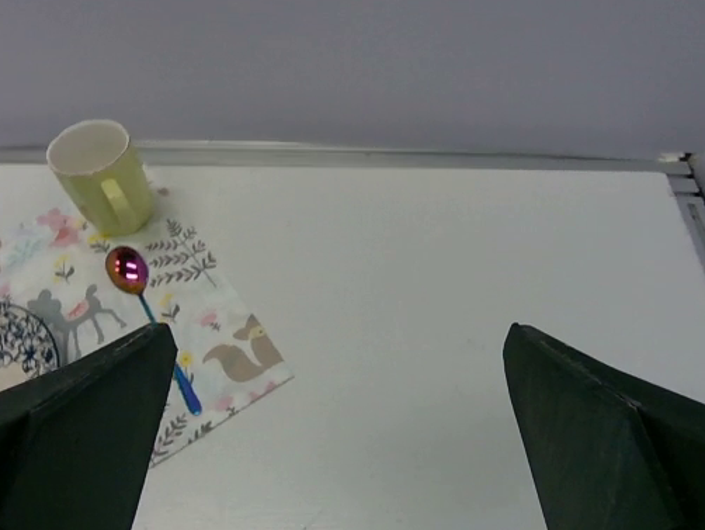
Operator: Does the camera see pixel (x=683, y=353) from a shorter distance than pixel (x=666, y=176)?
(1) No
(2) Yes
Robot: 2
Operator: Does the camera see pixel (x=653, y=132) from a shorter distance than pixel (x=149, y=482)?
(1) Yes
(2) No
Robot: 2
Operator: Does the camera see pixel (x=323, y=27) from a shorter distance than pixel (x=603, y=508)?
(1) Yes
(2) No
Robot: 2
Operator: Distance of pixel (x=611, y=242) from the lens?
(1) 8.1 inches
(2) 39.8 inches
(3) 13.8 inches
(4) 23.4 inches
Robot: 4
